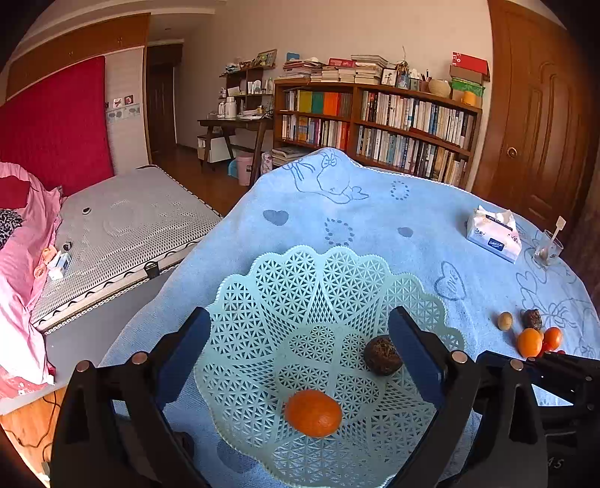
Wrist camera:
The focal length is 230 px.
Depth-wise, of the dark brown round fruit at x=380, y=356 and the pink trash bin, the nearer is the dark brown round fruit.
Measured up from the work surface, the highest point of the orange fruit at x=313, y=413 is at 0.044 metres.
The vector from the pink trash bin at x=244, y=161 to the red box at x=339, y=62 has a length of 1.491 metres.
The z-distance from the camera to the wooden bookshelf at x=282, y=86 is 1.656 metres.
